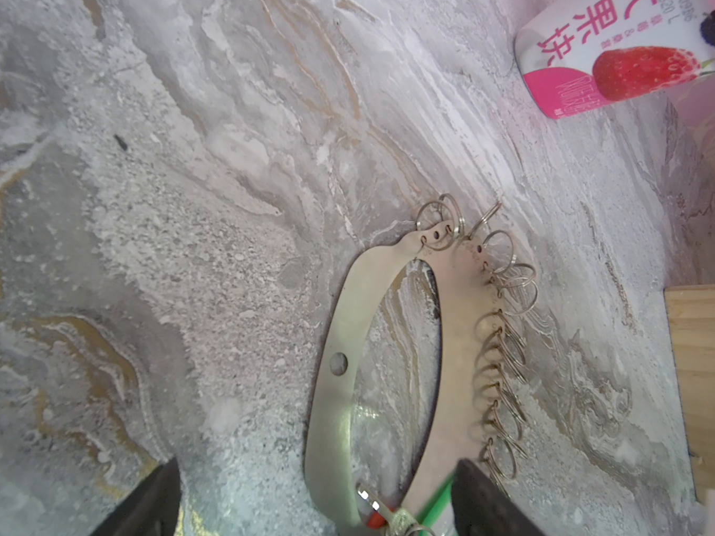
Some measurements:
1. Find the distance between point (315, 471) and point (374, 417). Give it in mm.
Roughly 35 mm
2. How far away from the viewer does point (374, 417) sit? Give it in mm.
Roughly 161 mm
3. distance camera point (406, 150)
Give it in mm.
Roughly 186 mm
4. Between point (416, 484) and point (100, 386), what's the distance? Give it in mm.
Roughly 143 mm
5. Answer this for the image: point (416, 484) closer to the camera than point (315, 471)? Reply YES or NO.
NO
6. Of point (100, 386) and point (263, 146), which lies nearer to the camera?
Point (100, 386)
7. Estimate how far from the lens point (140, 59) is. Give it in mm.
Roughly 114 mm
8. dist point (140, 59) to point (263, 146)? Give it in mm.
Roughly 49 mm
